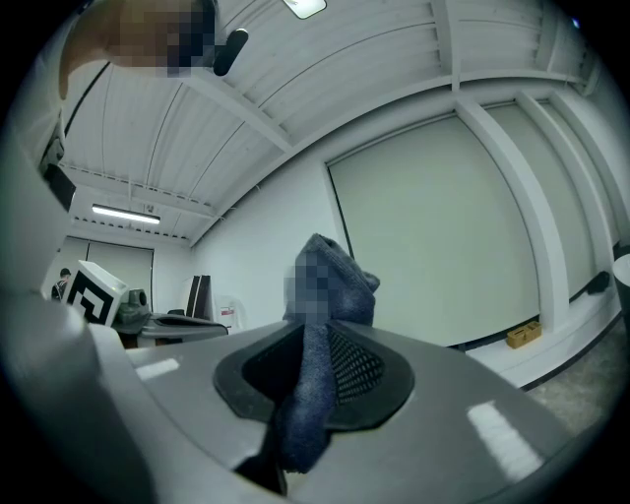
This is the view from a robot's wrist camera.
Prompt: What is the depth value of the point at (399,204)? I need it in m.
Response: 1.097 m or so.

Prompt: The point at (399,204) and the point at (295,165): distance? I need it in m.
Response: That's roughly 1.169 m.

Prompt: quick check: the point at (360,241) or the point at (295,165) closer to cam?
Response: Looks like the point at (360,241).

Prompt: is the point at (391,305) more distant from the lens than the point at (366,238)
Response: nope

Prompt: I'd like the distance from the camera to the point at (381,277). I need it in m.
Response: Its depth is about 1.111 m.

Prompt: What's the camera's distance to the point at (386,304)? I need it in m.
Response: 1.063 m from the camera.

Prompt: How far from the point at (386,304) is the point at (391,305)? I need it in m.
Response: Straight line: 0.039 m.

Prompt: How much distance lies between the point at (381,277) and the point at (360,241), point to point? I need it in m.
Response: Looks like 0.340 m.

